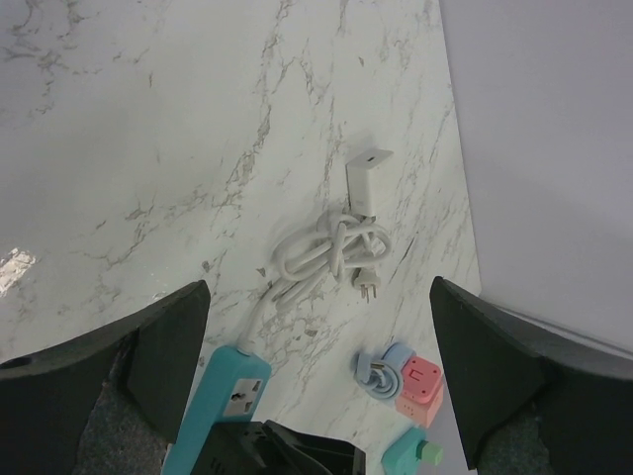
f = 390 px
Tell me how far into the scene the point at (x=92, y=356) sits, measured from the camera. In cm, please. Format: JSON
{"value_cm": 7.7}

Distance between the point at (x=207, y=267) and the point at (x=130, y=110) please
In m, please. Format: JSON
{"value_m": 0.126}

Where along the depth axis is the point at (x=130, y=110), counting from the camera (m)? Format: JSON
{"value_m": 0.227}

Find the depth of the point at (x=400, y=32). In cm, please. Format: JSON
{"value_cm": 42.3}

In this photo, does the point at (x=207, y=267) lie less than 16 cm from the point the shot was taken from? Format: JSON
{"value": false}

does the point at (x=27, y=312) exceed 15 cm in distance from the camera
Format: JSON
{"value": true}

